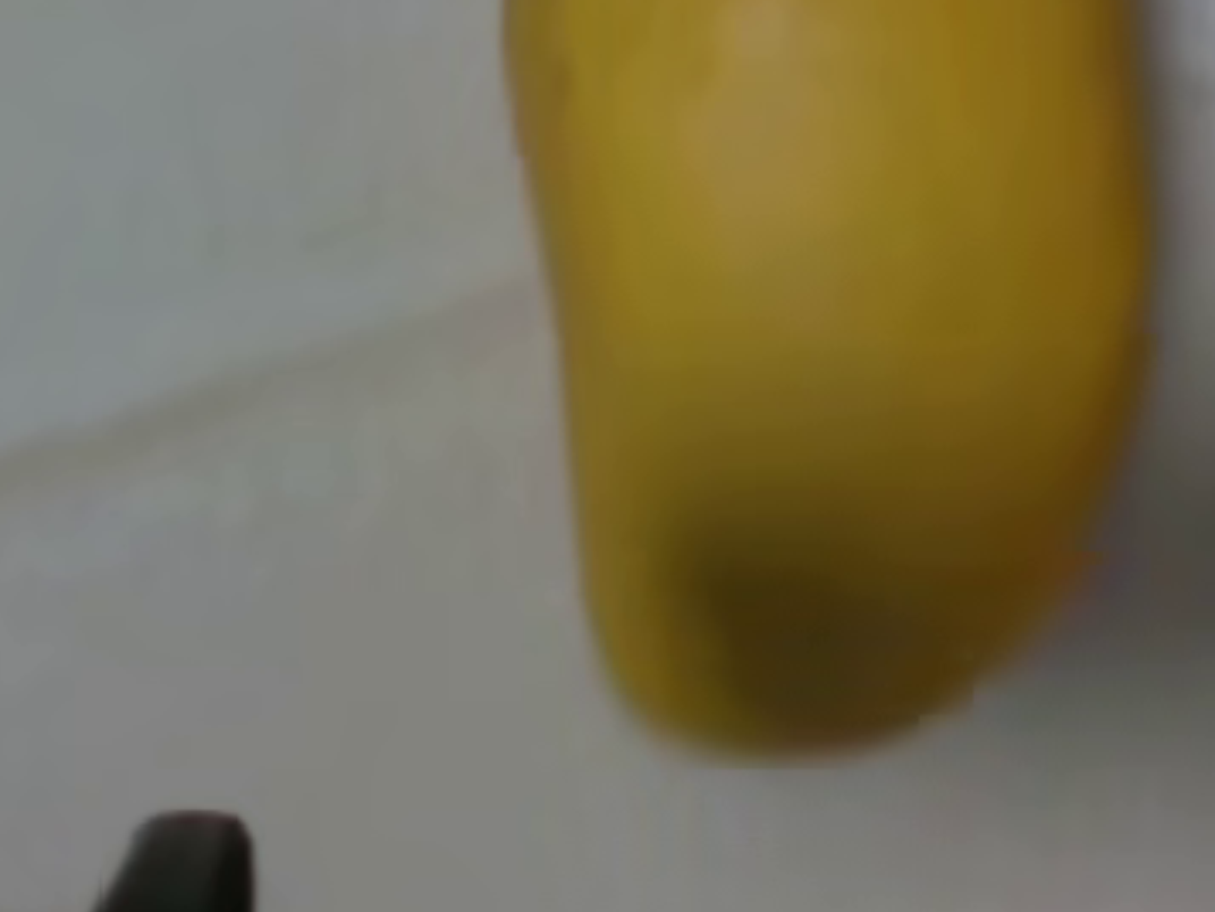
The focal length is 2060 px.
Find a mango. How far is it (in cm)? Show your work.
Pixel: (832, 49)
Endpoints: (530, 163), (1142, 89)
Size in pixels = sqrt((1142 - 530)^2 + (163 - 89)^2) = 616 px
Physical size ≈ 6.3 cm
Depth = focal length * physical size / size in pixels = 2060 * 6.3 / 616 = 21.1 cm
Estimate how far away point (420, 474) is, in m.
0.25
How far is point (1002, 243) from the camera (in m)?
0.20
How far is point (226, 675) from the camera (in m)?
0.26
